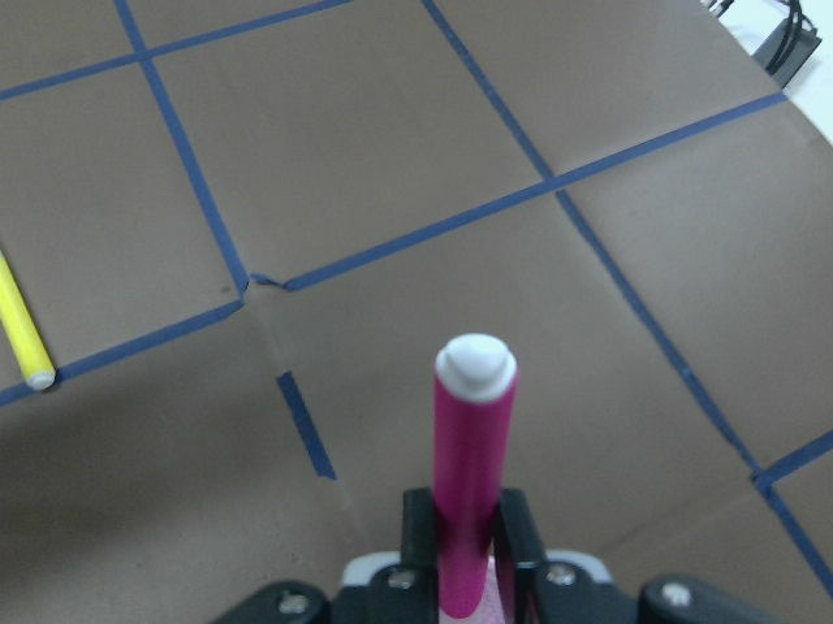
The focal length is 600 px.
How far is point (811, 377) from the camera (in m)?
0.407
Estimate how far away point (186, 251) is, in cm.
41.2
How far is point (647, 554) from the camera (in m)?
0.353
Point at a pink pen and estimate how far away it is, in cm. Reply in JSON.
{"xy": [471, 482], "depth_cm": 12.8}
